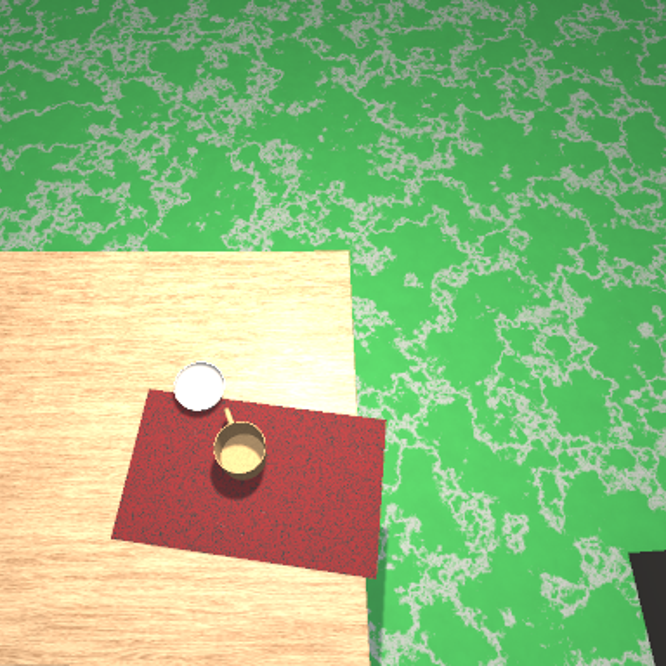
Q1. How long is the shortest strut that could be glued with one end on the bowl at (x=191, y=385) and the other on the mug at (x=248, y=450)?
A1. 0.030 m

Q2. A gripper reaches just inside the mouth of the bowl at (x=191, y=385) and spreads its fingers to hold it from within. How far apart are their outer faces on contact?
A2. 0.100 m

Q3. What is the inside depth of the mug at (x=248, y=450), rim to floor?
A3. 0.083 m

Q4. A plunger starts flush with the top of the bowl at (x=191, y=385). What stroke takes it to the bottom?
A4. 0.029 m

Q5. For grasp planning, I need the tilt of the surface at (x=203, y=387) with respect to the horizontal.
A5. 1°

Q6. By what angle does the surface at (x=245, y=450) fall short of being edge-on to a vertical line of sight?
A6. 90°

